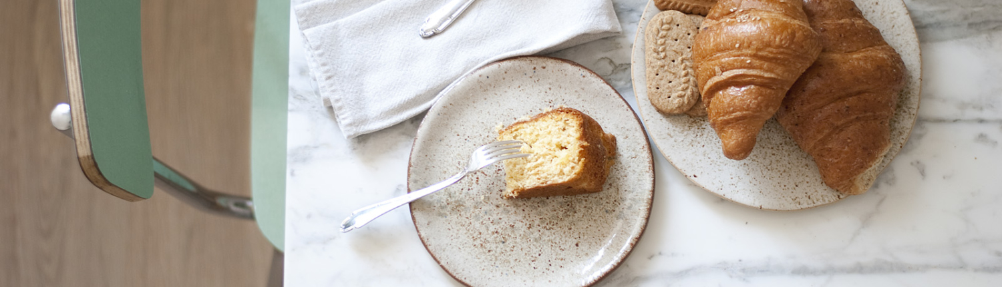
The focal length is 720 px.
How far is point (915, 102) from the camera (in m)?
0.57
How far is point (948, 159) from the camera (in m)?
0.59
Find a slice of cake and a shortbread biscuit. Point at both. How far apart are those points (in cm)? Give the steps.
Slice of cake: at (558, 155), depth ≈ 56.4 cm
Shortbread biscuit: at (671, 62), depth ≈ 57.9 cm
Difference in the image plane ≈ 11.9 cm
Depth difference = 57.9 - 56.4 = 1.5 cm
Total distance = √(difference in the image plane² + depth difference²) = √(11.9² + 1.5²) = 12.0 cm
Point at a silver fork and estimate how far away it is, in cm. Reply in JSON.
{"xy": [399, 201], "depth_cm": 58.9}
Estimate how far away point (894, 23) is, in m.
0.57
